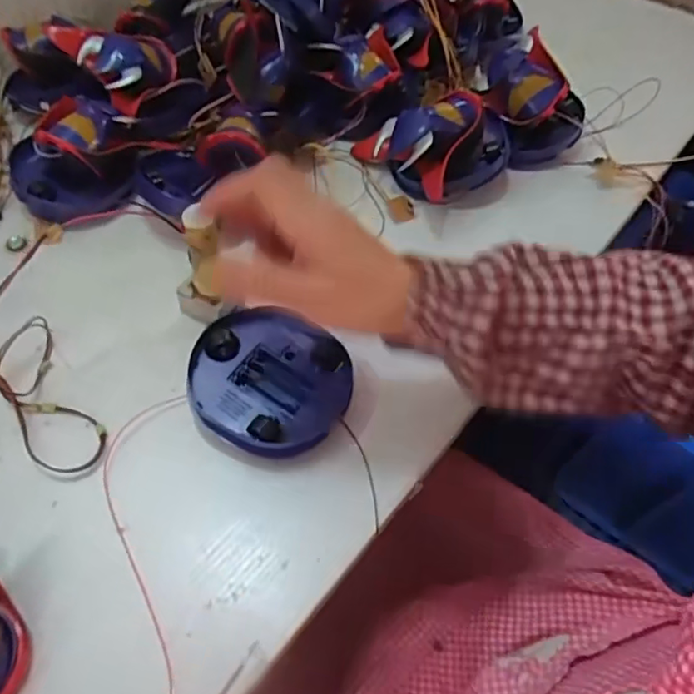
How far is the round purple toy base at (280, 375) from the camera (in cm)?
40.6
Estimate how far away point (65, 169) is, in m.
0.484
